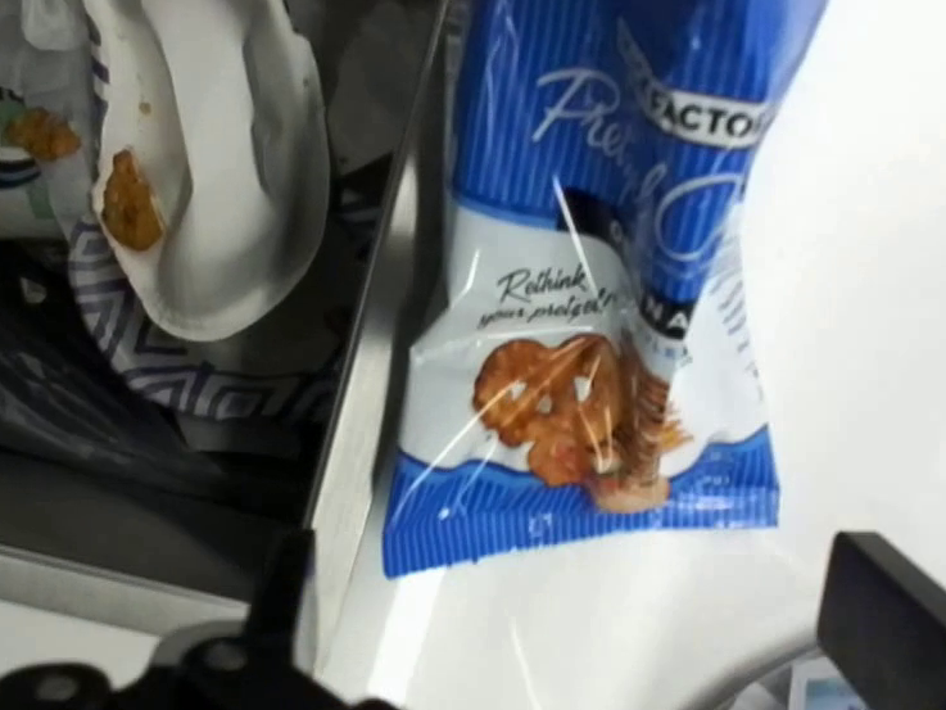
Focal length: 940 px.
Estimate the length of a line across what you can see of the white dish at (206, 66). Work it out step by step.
Real span ~ 10.1 cm
Edges: (99, 172), (327, 163)
Span in the image = sqrt((327 - 99)**2 + (172 - 163)**2) = 228 px
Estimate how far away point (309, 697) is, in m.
0.105
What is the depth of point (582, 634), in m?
0.305
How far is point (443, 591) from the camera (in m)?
0.298
